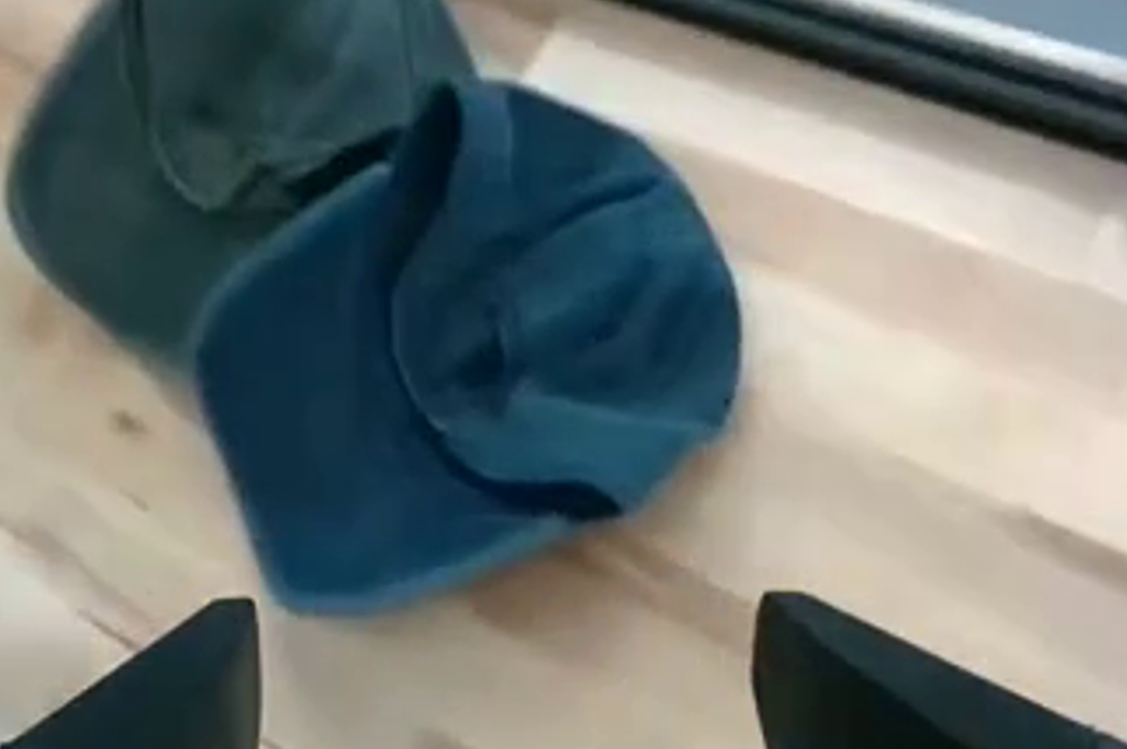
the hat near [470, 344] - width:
157 millimetres
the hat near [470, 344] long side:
224 millimetres
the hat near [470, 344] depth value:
478 millimetres
